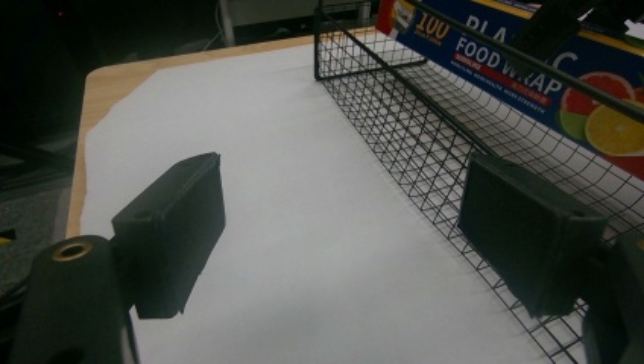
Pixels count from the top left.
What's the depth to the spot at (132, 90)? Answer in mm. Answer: 371
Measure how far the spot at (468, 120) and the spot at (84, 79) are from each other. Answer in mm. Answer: 1466
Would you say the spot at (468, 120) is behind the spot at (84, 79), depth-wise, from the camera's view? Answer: no
